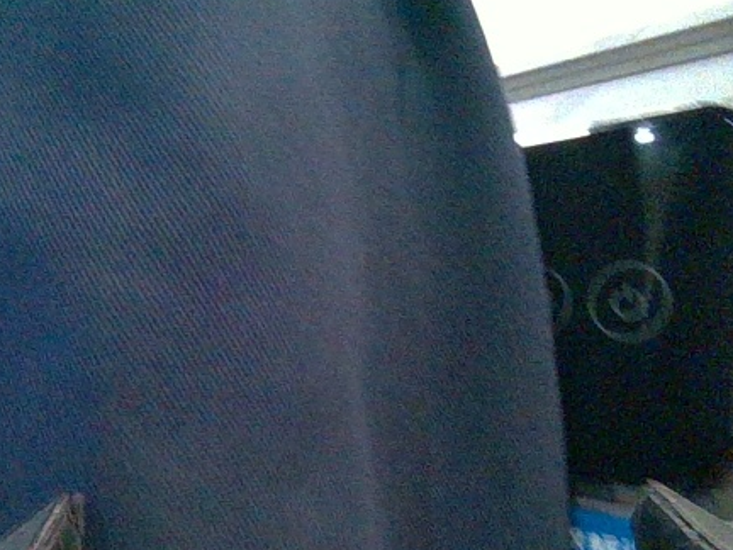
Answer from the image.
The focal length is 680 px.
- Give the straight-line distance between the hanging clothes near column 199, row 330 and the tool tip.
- 3.3 centimeters, roughly.
